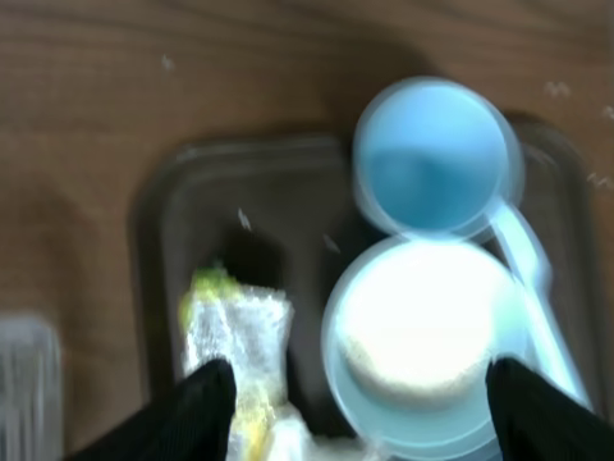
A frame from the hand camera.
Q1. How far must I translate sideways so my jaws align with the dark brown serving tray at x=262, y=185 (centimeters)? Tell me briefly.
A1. About 6.4 centimeters to the left, I think.

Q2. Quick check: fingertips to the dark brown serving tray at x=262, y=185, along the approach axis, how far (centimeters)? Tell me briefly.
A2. Roughly 18.1 centimeters.

